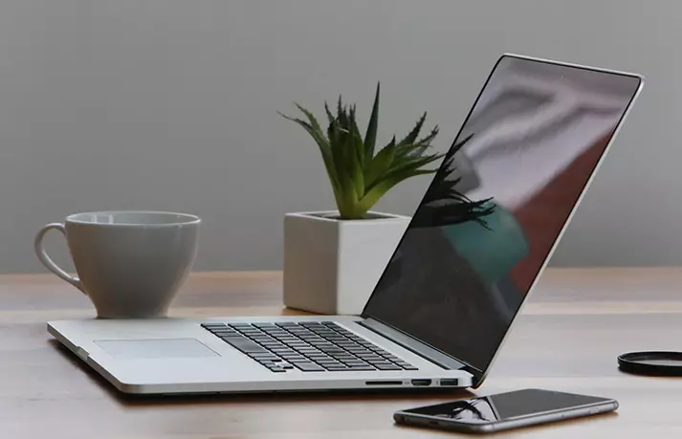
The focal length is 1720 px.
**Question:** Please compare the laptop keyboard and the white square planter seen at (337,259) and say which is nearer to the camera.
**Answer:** The laptop keyboard.

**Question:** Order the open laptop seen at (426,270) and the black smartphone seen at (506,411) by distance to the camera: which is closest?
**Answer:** The black smartphone.

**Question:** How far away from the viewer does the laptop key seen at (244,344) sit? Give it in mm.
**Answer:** 1143 mm.

